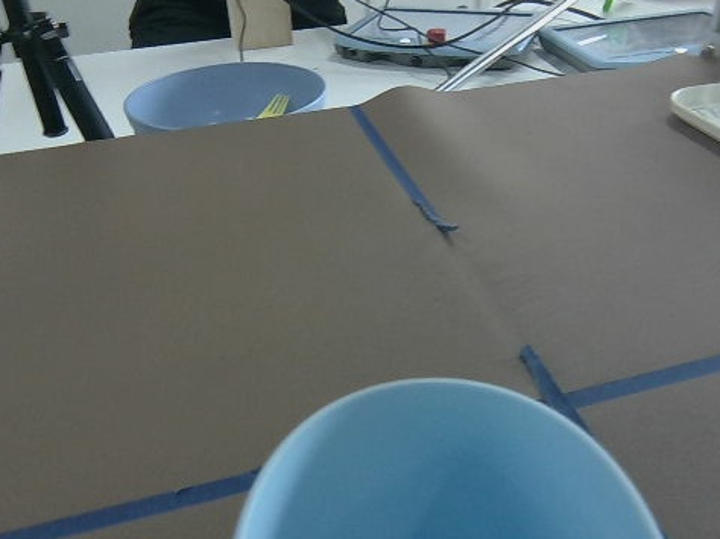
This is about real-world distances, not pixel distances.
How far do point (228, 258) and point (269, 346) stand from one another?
0.330 feet

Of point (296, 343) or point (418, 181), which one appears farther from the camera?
point (418, 181)

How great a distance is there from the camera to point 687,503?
0.283m

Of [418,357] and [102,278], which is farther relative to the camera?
[102,278]

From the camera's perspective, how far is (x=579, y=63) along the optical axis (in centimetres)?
96.1

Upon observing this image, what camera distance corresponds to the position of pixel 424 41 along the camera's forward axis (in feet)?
3.523

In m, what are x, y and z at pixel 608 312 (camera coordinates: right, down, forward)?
(0.140, 0.024, 0.393)

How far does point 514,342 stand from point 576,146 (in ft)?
0.867

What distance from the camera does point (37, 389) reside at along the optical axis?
0.374 metres

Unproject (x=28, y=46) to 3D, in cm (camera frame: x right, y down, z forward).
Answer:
(-31.2, -21.0, 67.8)

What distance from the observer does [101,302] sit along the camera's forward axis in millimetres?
438

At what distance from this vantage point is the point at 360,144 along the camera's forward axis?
61.2 cm

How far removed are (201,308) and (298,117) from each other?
0.988ft

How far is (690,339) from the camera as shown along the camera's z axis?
368 mm

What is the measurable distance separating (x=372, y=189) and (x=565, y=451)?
39.5 centimetres

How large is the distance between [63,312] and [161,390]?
0.109m

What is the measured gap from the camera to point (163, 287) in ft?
1.467

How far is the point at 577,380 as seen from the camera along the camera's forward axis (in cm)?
34.8

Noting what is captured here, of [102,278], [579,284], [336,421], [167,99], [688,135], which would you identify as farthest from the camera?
[167,99]

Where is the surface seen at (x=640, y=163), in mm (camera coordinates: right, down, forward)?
(218, -83, 543)

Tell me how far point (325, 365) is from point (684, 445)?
0.580 ft

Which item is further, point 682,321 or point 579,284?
point 579,284

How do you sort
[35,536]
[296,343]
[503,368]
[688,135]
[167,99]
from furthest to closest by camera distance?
[167,99] → [688,135] → [296,343] → [503,368] → [35,536]
